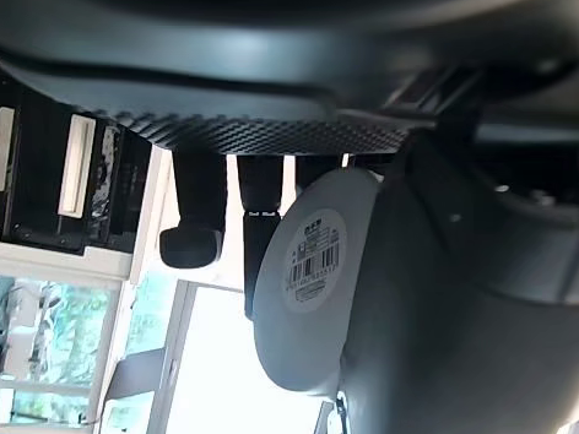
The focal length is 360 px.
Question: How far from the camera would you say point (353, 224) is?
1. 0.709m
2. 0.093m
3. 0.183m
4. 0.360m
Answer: 2

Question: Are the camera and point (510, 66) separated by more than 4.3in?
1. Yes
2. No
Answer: 2

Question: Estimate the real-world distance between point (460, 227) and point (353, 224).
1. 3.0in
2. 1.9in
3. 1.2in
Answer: 2

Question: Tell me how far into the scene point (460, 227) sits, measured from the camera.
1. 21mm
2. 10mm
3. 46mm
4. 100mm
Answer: 3

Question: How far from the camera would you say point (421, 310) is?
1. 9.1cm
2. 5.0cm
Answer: 2

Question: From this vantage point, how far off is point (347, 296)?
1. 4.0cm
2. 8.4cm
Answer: 2

